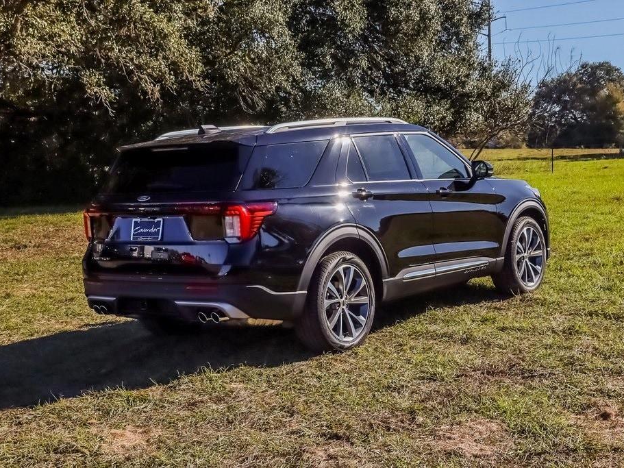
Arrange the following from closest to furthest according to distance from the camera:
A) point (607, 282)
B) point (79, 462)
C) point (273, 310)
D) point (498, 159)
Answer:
point (79, 462) → point (273, 310) → point (607, 282) → point (498, 159)

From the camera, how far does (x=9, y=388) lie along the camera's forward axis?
561cm

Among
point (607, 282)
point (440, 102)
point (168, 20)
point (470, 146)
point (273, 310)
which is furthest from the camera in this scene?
point (470, 146)

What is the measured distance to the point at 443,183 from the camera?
7080 millimetres

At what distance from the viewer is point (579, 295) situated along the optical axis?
7560mm

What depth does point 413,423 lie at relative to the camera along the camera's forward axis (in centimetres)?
439

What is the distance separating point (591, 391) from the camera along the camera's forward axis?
4.76m

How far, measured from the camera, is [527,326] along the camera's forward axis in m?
6.45

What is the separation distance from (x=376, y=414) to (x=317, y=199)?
5.94 ft

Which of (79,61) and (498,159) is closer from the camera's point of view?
(79,61)

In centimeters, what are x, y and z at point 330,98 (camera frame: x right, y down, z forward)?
(49, -360, 2226)

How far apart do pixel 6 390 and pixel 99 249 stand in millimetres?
1145

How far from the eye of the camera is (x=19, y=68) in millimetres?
16685

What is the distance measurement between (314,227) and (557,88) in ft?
225

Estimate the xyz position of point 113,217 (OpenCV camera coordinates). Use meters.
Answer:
(-1.40, -0.12, 5.89)

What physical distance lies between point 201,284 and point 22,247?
390 inches

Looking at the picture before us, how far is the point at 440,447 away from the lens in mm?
4033

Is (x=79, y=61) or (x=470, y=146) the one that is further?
(x=470, y=146)

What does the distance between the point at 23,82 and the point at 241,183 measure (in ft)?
46.4

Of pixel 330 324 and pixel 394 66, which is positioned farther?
pixel 394 66

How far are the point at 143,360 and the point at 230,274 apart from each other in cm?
125

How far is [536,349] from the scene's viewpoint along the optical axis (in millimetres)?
5736

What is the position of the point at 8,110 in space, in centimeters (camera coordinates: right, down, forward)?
(-859, -349, 2366)
